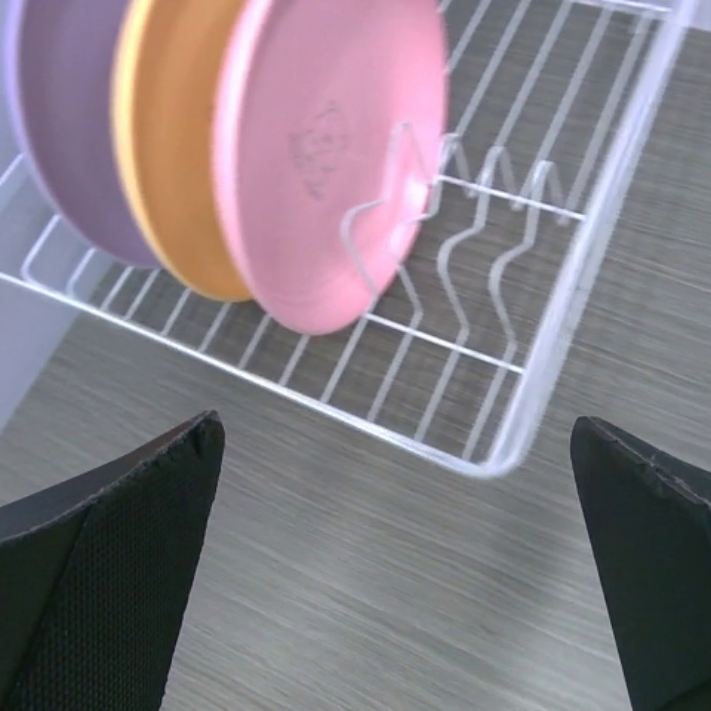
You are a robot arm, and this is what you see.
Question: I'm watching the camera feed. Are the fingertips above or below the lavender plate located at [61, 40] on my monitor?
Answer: Below.

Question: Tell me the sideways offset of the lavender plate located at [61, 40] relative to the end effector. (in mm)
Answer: Left by 155 millimeters.

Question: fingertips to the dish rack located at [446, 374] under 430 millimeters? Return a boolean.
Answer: True

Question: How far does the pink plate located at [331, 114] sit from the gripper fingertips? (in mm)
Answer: Approx. 213 millimeters.

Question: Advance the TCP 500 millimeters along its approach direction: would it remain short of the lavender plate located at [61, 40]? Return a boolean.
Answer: False

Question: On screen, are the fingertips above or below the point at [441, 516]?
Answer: Above.

